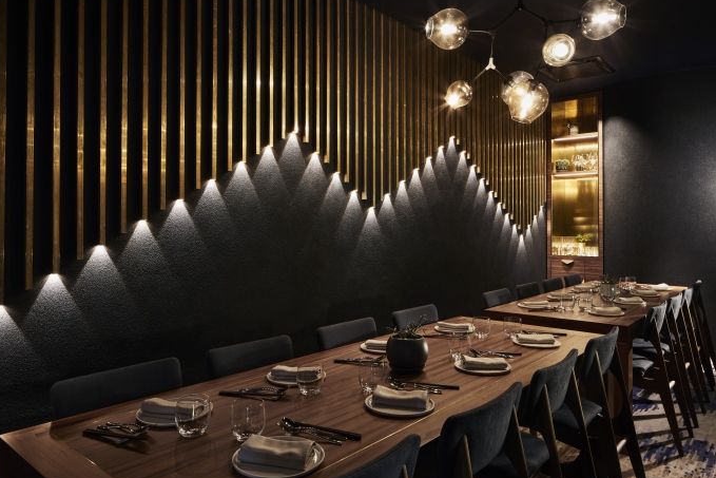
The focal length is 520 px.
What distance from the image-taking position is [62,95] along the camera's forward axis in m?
2.78

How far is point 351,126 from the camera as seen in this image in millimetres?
4540

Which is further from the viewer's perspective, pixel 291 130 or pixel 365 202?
pixel 365 202

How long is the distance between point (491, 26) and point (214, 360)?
423cm

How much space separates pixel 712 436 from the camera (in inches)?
151

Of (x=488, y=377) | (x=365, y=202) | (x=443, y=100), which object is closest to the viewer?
(x=488, y=377)

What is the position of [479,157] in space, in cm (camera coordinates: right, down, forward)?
(148, -99, 632)

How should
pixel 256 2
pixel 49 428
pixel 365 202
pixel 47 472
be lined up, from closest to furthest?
pixel 47 472 < pixel 49 428 < pixel 256 2 < pixel 365 202

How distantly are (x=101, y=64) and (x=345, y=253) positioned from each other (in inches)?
93.4

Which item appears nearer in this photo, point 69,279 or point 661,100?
point 69,279

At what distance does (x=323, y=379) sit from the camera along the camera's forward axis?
2.20m

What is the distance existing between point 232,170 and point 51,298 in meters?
1.38

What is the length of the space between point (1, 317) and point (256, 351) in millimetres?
1268

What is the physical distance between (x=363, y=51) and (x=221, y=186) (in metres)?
1.99

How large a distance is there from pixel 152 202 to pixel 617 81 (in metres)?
6.51

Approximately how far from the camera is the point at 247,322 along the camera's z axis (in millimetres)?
3718

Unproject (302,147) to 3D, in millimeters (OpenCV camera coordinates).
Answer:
(-441, -723, 4088)

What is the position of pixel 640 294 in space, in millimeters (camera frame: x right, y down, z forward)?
(2693, 533, 4960)

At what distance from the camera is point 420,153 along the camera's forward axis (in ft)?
17.4

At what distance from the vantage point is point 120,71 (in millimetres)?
2968

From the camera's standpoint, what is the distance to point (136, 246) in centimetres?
306

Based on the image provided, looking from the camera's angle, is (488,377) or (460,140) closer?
(488,377)

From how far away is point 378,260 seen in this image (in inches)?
191
